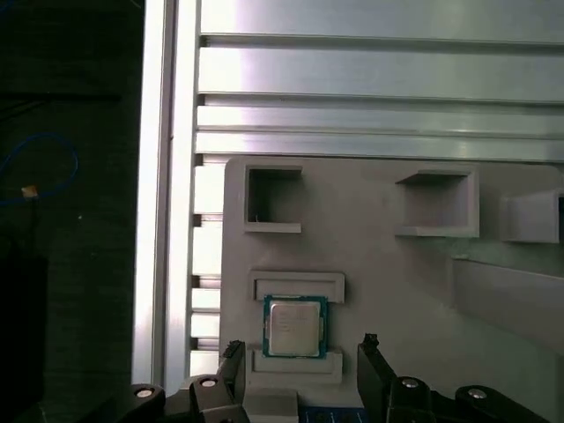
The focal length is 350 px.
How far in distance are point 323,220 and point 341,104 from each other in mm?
80

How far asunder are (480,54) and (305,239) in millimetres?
172

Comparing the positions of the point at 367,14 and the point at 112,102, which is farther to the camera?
the point at 112,102

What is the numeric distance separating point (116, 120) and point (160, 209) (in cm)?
101.3

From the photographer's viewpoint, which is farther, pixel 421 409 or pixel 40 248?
pixel 40 248

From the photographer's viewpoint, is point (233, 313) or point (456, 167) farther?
point (233, 313)

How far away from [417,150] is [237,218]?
0.126 metres

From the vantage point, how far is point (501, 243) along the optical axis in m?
0.221

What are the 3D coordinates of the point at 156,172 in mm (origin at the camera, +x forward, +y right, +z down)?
(229, -82, -29)

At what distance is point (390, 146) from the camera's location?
230mm

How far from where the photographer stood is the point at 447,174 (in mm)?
185

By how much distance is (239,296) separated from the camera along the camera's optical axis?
0.220 meters

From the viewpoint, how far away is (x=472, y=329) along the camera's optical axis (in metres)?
0.219

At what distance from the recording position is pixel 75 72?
1101mm

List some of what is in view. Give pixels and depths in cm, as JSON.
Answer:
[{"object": "grey tray", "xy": [370, 238], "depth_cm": 22.1}, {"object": "cpu", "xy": [295, 326], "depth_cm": 20.6}]

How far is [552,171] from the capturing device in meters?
0.225

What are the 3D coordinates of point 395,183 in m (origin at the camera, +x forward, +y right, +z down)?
(0.222, 0.073, -0.021)

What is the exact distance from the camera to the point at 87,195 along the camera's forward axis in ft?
3.566
